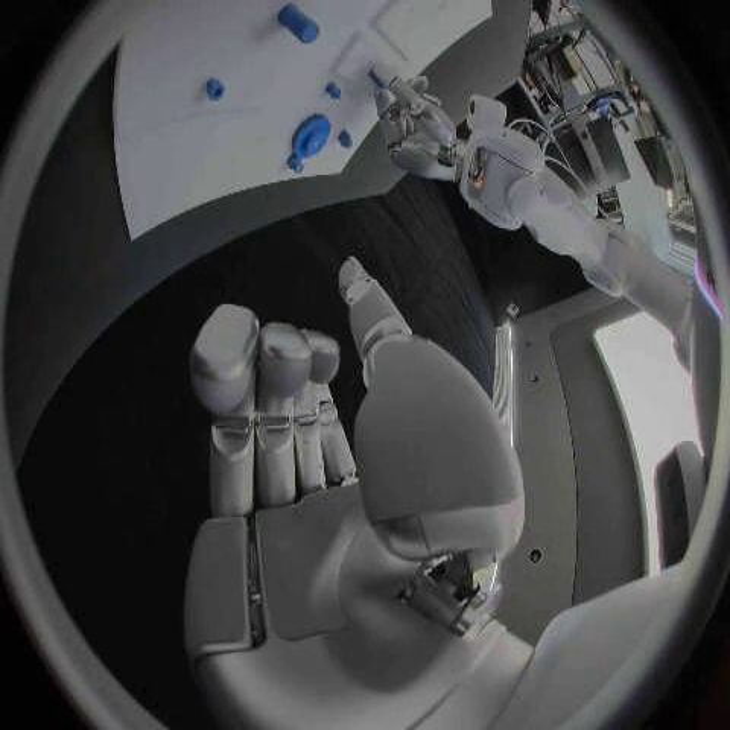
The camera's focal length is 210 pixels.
the surface at (460, 341) observed depth (metres): 1.57
distance between the surface at (368, 228) and the surface at (526, 250) (metres): 2.41
the surface at (326, 257) ↔ the surface at (460, 341) distance (metres): 1.23
the surface at (409, 285) / the surface at (540, 297) distance (metres): 2.30
deeper of the surface at (409, 285) and the surface at (526, 250): surface at (526, 250)
farther from camera (the surface at (326, 257) vs the surface at (540, 297)): surface at (540, 297)
